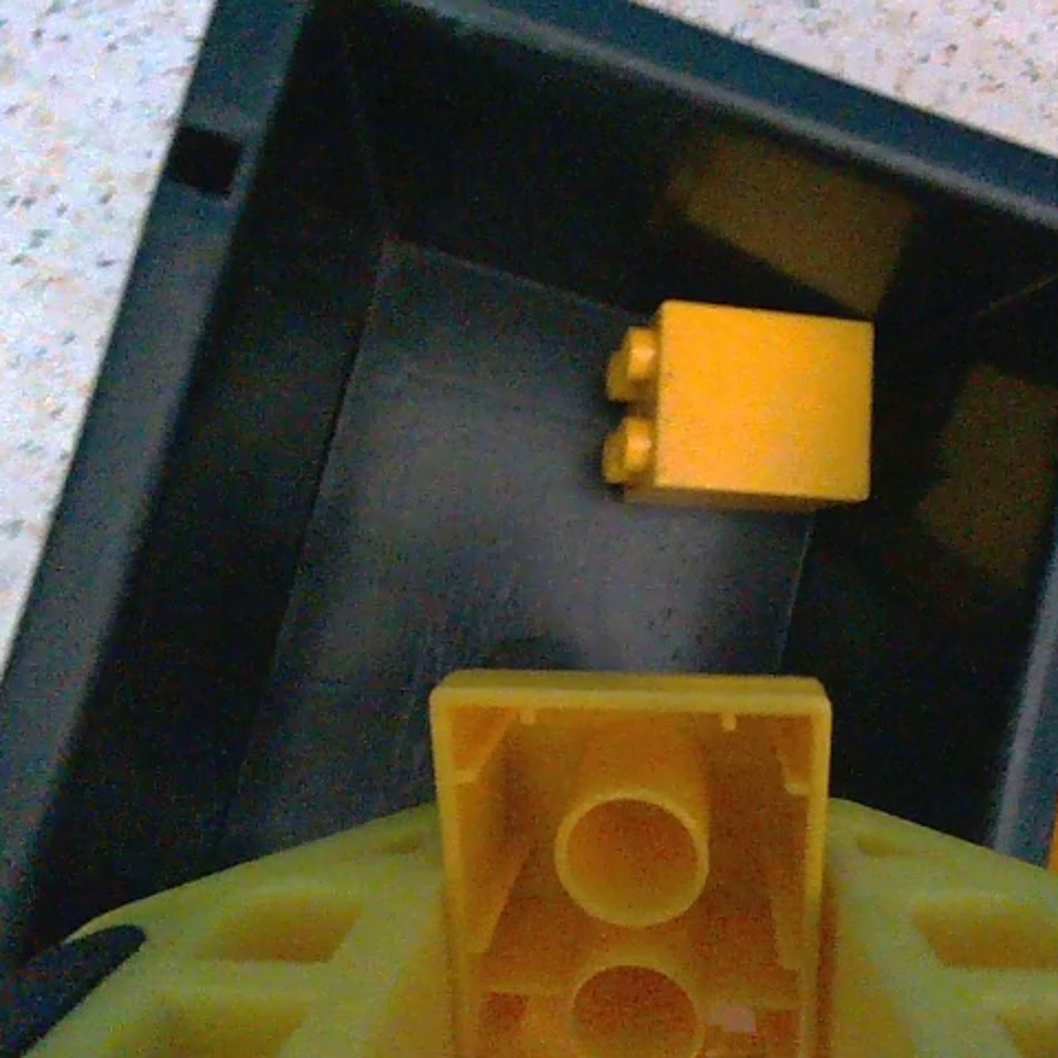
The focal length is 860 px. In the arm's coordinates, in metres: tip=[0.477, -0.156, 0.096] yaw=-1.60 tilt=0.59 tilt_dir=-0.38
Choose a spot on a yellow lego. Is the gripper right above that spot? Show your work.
Yellow lego: pixel (631, 849)
Going straight down, the gripper lands at: (639, 843)
Offset right in the image ≈ -0.004 m
Offset up in the image ≈ 0.004 m
Image right, in the arm's axes = (cos(yaw), sin(yaw)) = (cos(-1.60), sin(-1.60)) = (-0.029, -1.000)
Image up, in the arm's axes = (-sin(yaw), cos(yaw)) = (1.000, -0.029)
Move = offset right × image right + offset up × image up = -0.004 × (-0.029, -1.000) + 0.004 × (1.000, -0.029) = (0.004, 0.004) m
New position = tip + move = (0.477, -0.156) + (0.004, 0.004) = (0.481, -0.152) m
Length of the move = √(0.004² + 0.004²) = 0.006 m
Lined up (within 0.02 m)? 0.006 < 0.02, so yes
